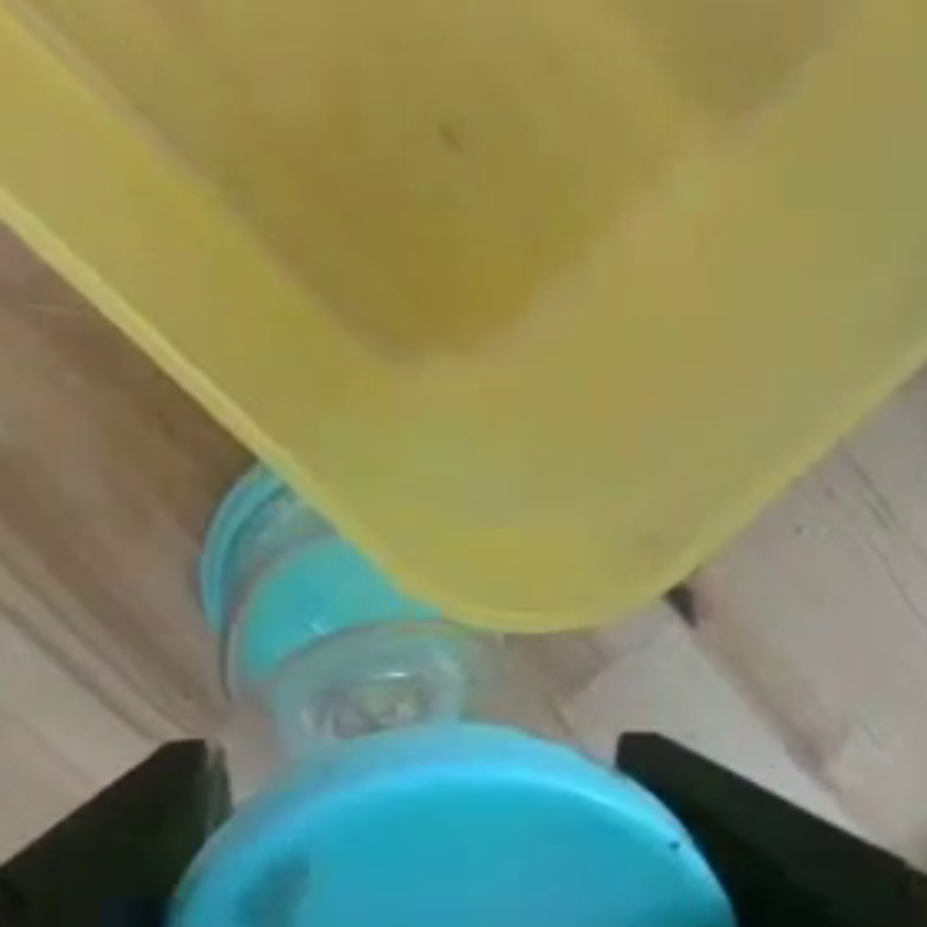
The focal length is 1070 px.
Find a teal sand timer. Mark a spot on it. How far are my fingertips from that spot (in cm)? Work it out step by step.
Where the fingertips would meet: pixel (432, 775), depth ≈ 10.9 cm
Teal sand timer: pixel (430, 908), depth ≈ 7.0 cm
Forward = object depth - fingertip depth = 7.0 - 10.9 = -3.9 cm
Right of the fingertips ≈ -0.4 cm
Down from the fingertips ≈ 0.2 cm
Total distance = √(forward² + right² + down²) = √((-3.9)² + (-0.4)² + 0.2²) = 3.9 cm
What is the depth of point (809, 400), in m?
0.096
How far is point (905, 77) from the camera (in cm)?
13.5
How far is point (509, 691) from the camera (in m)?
0.179
